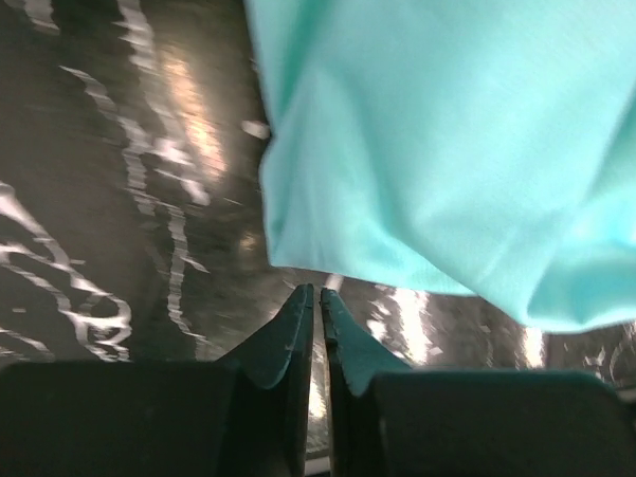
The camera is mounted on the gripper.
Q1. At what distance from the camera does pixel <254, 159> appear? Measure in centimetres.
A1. Roughly 14.9 cm.

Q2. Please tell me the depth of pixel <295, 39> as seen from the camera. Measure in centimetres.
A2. Pixel <295, 39> sits about 11.7 cm away.

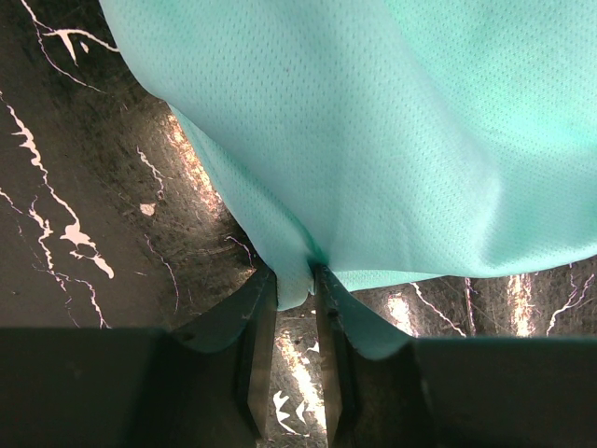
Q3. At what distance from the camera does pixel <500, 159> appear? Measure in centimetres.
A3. Roughly 12.0 cm.

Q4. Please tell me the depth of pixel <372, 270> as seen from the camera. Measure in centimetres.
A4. Pixel <372, 270> sits about 15.1 cm away.

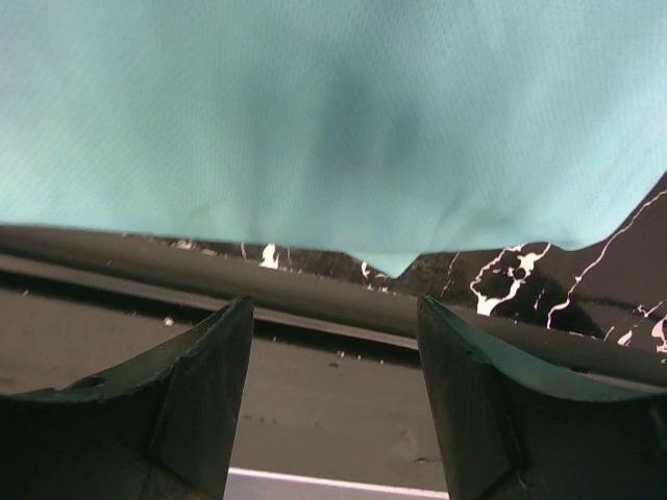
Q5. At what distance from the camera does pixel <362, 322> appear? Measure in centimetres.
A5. Roughly 20.0 cm.

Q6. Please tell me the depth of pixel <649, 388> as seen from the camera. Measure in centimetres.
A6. Pixel <649, 388> sits about 23.7 cm away.

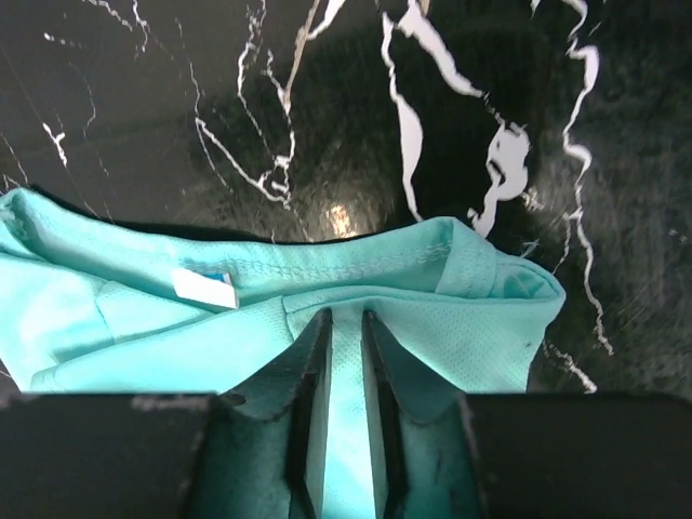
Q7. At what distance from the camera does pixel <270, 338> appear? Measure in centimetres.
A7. Roughly 15.2 cm.

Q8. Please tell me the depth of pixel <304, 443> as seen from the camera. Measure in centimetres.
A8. Pixel <304, 443> sits about 8.1 cm away.

